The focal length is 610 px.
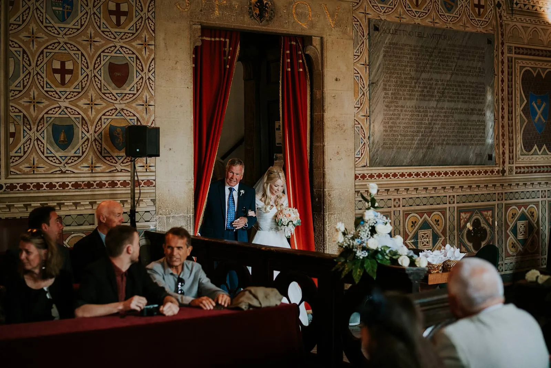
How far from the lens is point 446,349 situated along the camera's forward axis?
89.7 inches

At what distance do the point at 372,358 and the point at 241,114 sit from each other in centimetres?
869

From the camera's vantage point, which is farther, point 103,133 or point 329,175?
point 329,175

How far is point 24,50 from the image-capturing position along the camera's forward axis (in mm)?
5883

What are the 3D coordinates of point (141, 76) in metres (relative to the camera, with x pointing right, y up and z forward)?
(-1.41, 1.13, 6.45)

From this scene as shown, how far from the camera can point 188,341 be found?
3.36m

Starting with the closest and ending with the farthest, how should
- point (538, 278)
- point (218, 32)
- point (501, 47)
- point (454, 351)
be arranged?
1. point (454, 351)
2. point (538, 278)
3. point (218, 32)
4. point (501, 47)

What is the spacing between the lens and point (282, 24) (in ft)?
23.8

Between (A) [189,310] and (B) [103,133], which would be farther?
(B) [103,133]

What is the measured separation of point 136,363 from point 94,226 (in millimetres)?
3241

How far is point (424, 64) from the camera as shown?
8453 mm

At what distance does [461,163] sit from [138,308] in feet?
21.0

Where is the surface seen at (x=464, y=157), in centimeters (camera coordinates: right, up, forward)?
(271, 38, 882)

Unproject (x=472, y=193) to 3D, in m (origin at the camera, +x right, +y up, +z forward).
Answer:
(2.85, -0.13, 8.87)

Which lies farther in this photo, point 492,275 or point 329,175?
point 329,175

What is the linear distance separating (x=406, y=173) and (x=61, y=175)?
4.46m

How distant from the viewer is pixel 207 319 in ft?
11.3

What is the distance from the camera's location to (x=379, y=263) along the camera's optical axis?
4.18 meters

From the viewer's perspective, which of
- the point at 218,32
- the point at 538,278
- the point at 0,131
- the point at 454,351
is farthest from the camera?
the point at 218,32

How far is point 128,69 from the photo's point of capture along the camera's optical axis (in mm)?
6387

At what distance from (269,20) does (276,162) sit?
2.30 metres

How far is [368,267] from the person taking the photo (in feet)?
13.6

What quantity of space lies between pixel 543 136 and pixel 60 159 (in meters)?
7.19
